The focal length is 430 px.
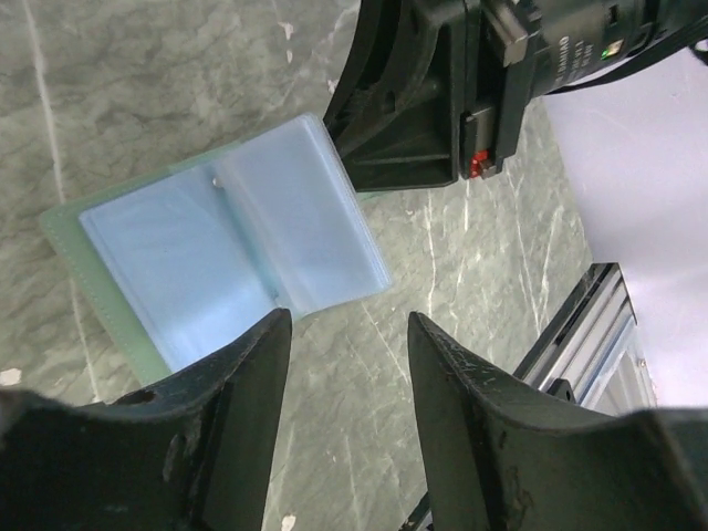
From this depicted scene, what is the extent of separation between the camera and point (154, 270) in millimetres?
205

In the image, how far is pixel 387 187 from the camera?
0.22 meters

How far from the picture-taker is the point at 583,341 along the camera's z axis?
0.47 metres

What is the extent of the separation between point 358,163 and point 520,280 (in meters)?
0.25

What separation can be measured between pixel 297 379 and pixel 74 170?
15.3 centimetres

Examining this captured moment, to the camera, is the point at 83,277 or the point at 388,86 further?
the point at 83,277

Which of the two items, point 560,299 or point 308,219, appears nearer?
point 308,219

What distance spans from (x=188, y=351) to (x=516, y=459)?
18.3 centimetres

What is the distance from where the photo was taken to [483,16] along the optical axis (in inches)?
5.27

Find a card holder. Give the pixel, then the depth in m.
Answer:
[178, 245], 0.212 m

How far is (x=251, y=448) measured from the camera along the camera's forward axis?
0.379 ft

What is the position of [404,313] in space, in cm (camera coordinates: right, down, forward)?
(3.6, 3.2, 30.6)

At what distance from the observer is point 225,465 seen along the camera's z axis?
0.316 feet

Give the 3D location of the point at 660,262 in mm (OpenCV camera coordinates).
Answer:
(359, -6, 499)

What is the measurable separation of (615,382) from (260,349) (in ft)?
1.71

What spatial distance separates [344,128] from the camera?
20.0 centimetres

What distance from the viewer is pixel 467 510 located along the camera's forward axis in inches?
3.34

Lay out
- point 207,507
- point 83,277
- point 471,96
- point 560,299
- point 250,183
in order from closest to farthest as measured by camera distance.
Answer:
1. point 207,507
2. point 471,96
3. point 83,277
4. point 250,183
5. point 560,299
